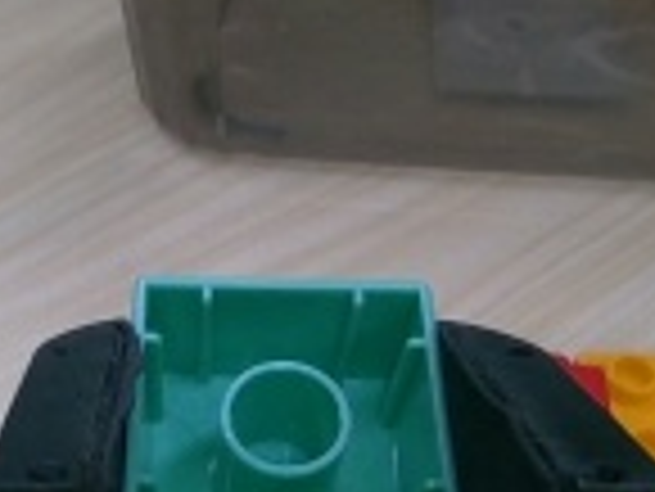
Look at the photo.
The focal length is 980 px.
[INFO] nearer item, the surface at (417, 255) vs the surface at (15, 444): the surface at (15, 444)
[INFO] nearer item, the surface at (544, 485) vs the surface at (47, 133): the surface at (544, 485)
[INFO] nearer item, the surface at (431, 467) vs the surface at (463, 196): the surface at (431, 467)
